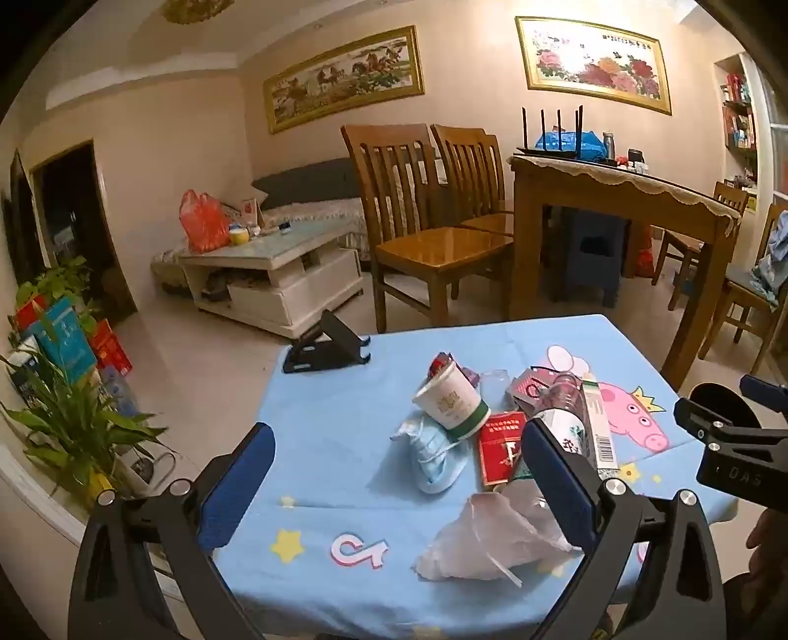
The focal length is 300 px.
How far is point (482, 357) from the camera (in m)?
0.46
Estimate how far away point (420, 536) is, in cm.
24.7
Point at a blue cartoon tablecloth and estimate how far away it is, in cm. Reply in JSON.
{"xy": [345, 433], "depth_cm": 36.7}
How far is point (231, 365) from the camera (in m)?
1.33
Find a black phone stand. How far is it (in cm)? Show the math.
Pixel: (327, 346)
Edges: (322, 312), (327, 370)
Apparent span = √((327 − 322)² + (370 − 312)²) = 58 px
True span ≈ 9.4 cm
Distance from the camera = focal length × true span ÷ apparent span = 300 × 9.4 ÷ 58 = 48.6 cm
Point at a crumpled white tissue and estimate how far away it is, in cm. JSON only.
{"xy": [497, 541], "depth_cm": 18.1}
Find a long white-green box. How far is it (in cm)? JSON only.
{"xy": [601, 428], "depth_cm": 25.6}
